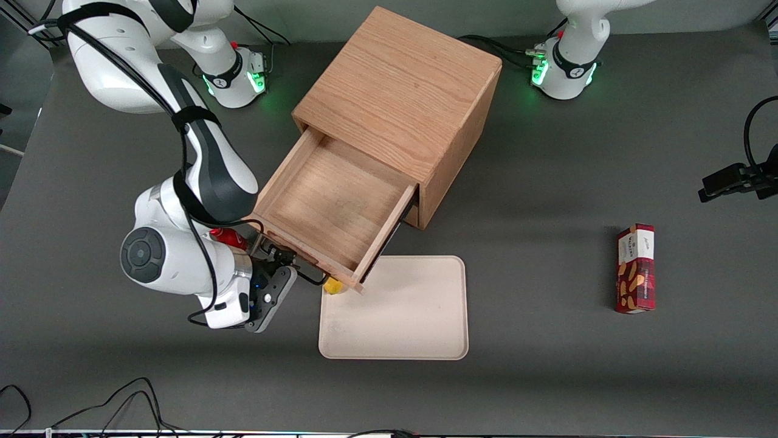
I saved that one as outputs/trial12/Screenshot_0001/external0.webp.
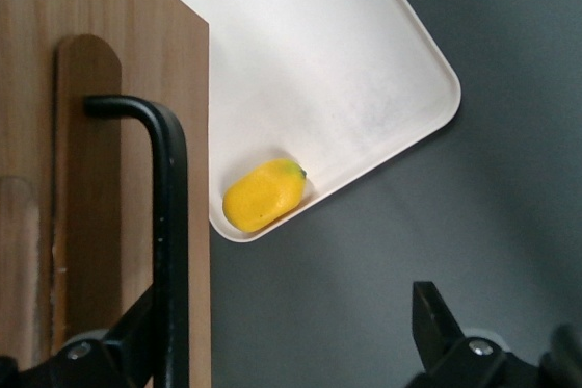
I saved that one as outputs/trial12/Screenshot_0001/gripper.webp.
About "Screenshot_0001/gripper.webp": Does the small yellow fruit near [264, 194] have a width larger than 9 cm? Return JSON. {"result": false}
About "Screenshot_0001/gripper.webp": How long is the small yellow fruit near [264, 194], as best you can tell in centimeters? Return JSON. {"result_cm": 8.1}
